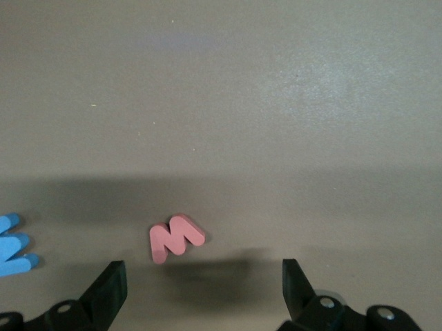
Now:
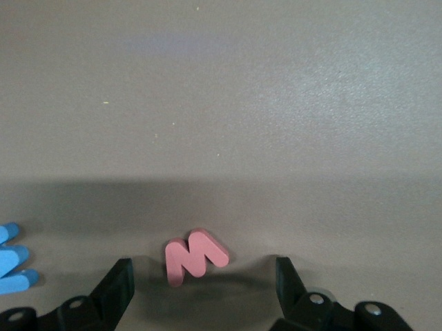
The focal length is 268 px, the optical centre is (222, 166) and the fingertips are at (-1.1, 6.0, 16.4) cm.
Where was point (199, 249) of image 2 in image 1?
[179, 231]
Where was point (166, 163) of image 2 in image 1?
[148, 158]
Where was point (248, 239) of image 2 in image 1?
[223, 222]
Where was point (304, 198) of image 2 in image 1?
[268, 186]
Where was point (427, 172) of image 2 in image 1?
[372, 160]
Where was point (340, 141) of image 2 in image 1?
[298, 136]
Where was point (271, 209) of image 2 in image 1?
[241, 196]
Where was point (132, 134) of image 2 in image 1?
[118, 133]
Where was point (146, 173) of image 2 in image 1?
[131, 166]
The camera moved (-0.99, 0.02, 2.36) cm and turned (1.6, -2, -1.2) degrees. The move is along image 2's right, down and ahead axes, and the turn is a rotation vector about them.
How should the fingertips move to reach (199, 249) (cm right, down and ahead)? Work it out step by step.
Match in image 1: (179, 231)
Lens distortion: small
With the camera's turn undone = (179, 231) rotated by (-1.6, 2, 1.2) degrees = (187, 238)
Disparity in x = 187 - 199 = -12 px
Pixels from centre = 187 - 222 = -35 px
Depth = (focal length · move right - pixels from centre · move ahead) / disparity = (268 · (-0.99) - (-35) · 2.36) / (-12) = (-265.32 - (-82.6)) / (-12) = -182.72 / (-12) = 15.2 cm
Right of the camera = (x - centre x) · depth / focal length = (199 - 222) · 15.2 / 268 = -1.3 cm
Down from the camera = (y - centre y) · depth / focal length = (249 - 166) · 15.2 / 268 = 4.7 cm
Offset = (right, down, depth) - fingertips = (-1.3, 4.7, 15.2) - (-1.1, 6.0, 16.4) = (-0.2, -1.3, -1.2) cm
Would closing now pinch that exact spot? maybe
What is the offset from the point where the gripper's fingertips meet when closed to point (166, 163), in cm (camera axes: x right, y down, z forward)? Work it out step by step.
Match in image 1: (148, 158)
Lens distortion: small
With the camera's turn undone = (148, 158) rotated by (-1.6, 2, 1.2) degrees = (158, 164)
Disparity in x = 158 - 166 = -8 px, too small to triangulate
Estimated depth ≈ 15.1 cm
Right of the camera = (x - centre x) · depth / focal length = (166 - 222) · 15.1 / 268 = -3.2 cm
Down from the camera = (y - centre y) · depth / focal length = (163 - 166) · 15.1 / 268 = -0.2 cm
Offset = (right, down, depth) - fingertips = (-3.2, -0.2, 15.1) - (-1.1, 6.0, 16.4) = (-2.1, -6.2, -1.3) cm
Would closing now pinch that exact spot? no
